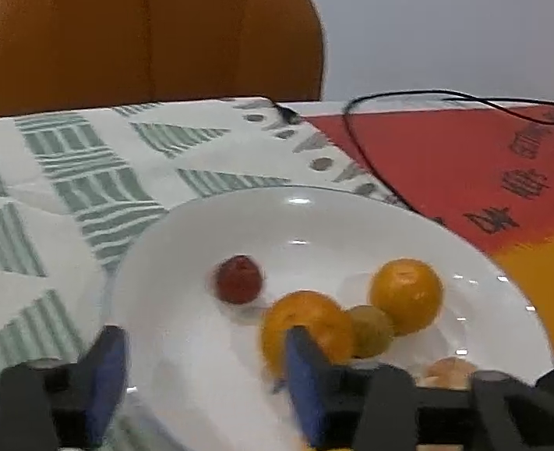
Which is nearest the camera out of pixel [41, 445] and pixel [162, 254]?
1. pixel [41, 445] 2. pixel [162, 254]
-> 1. pixel [41, 445]
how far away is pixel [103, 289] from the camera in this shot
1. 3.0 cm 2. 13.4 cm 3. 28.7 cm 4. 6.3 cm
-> 3. 28.7 cm
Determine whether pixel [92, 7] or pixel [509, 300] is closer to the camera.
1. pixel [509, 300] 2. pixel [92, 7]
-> 1. pixel [509, 300]
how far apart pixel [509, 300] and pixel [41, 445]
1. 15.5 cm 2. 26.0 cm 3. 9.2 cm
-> 2. 26.0 cm
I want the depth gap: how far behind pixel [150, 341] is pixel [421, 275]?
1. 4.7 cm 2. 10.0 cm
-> 1. 4.7 cm
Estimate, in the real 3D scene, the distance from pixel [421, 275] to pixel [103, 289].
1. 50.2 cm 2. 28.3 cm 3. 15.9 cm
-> 3. 15.9 cm
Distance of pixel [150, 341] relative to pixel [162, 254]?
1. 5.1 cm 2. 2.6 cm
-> 1. 5.1 cm
